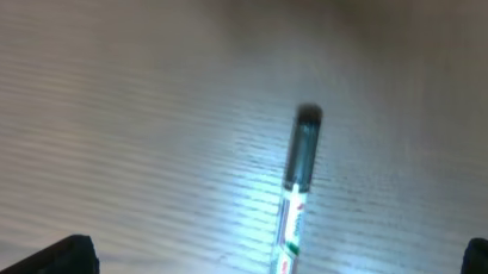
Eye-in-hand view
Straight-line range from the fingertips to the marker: 11 cm.
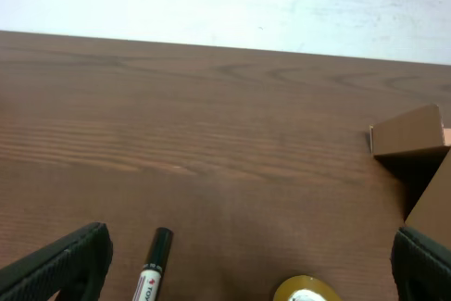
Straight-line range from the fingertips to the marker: 17 cm.
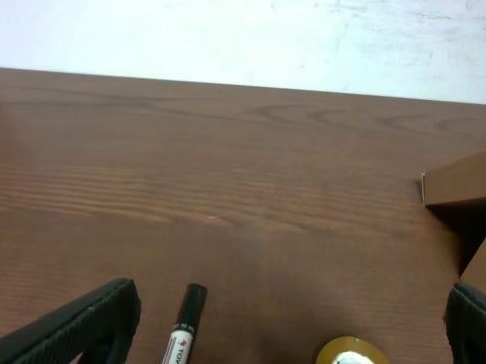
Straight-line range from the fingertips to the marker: 17 cm.
